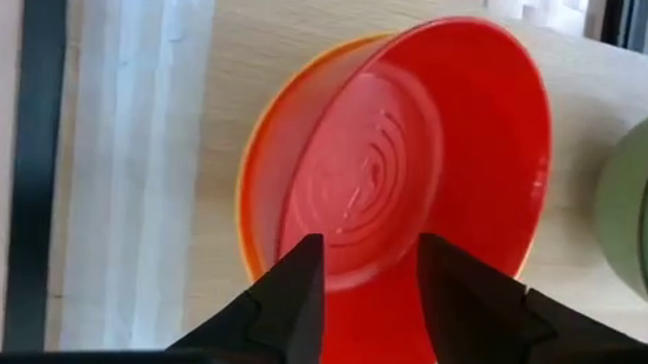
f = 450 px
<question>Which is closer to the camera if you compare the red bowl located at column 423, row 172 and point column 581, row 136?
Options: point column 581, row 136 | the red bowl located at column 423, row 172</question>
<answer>the red bowl located at column 423, row 172</answer>
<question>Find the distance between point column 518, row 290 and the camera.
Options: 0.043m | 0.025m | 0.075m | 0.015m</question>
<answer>0.075m</answer>
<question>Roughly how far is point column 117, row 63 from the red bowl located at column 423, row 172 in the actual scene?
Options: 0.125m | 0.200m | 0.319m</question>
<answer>0.125m</answer>
